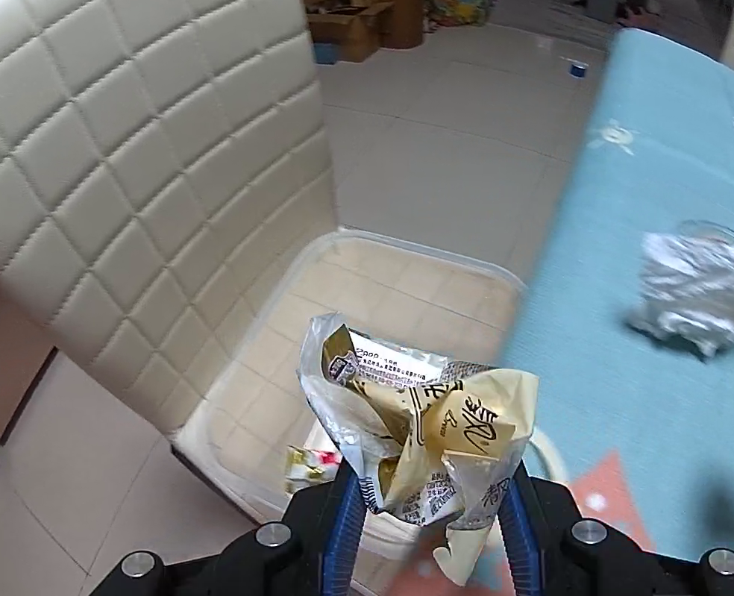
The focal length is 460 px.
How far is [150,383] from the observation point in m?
0.447

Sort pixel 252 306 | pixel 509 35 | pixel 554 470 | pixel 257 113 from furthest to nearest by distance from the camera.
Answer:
pixel 509 35 > pixel 252 306 > pixel 257 113 > pixel 554 470

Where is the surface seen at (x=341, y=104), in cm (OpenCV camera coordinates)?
(-12.3, -79.1, 176.5)

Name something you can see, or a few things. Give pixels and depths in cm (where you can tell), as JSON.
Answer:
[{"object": "clear plastic bin", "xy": [401, 265]}, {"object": "crumpled snack wrapper", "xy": [420, 426], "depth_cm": 9.6}, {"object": "cream chair", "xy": [131, 137], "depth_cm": 33.7}, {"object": "table", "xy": [693, 183], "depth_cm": 25.8}]

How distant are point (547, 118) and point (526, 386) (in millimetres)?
1819

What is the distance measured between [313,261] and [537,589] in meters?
0.403

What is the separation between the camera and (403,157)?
4.950 feet

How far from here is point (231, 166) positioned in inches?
17.59

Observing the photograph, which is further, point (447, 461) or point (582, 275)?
point (582, 275)

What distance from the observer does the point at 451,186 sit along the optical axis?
1.402m

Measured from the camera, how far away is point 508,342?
0.216m

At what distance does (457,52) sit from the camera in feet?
6.554

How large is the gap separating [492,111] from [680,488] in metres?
1.749

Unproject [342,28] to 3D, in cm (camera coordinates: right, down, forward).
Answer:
(-15.0, -124.2, 185.6)

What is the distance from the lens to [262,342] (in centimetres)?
58.6

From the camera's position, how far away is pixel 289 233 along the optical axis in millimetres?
583

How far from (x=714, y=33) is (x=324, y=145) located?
12.934ft

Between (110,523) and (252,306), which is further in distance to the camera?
(110,523)
